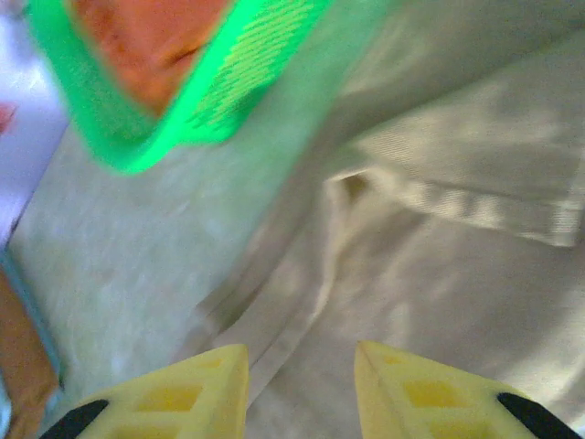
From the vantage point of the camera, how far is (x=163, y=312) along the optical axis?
1.211ft

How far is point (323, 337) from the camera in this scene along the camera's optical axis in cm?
26.4

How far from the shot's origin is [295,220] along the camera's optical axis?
27.8 centimetres

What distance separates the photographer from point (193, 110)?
0.23m

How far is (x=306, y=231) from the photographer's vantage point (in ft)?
0.89

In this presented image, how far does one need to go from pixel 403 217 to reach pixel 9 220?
2.057 ft

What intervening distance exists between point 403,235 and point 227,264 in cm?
16.0

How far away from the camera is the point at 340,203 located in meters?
0.26

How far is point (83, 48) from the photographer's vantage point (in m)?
0.31

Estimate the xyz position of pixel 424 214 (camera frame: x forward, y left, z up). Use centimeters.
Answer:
(22.5, -8.2, 0.4)

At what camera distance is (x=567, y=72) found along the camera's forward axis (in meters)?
0.18

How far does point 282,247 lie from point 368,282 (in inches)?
2.97

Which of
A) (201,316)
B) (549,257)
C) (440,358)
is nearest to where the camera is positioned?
(549,257)

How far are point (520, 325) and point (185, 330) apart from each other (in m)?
0.28

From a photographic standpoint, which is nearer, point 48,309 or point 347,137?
point 347,137

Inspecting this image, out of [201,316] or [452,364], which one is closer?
[452,364]

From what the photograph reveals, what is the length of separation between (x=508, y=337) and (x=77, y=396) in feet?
1.71

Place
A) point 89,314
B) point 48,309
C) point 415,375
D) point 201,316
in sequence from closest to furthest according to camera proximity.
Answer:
1. point 415,375
2. point 201,316
3. point 89,314
4. point 48,309

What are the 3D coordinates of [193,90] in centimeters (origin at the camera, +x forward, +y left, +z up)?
(20.5, 5.9, 7.5)

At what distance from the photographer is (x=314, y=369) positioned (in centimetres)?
26.8

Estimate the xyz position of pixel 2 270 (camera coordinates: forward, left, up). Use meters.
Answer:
(0.551, 0.459, -0.079)

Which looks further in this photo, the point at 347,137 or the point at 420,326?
the point at 347,137

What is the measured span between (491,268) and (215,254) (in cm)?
22.3
